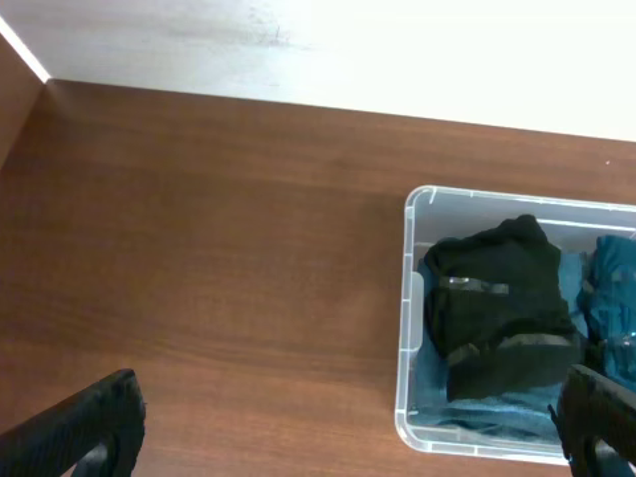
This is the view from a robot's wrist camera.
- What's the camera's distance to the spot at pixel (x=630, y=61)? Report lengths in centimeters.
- About 51.8 centimeters.
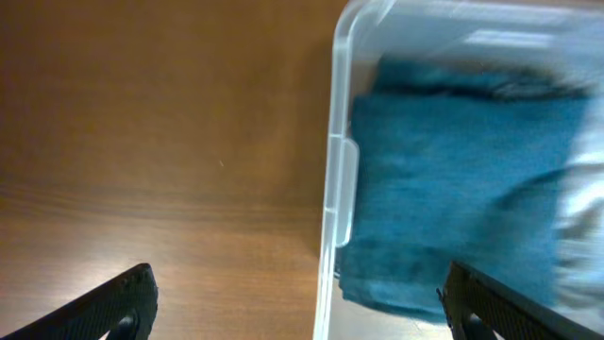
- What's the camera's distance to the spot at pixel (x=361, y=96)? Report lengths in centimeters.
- About 28.9 centimeters.
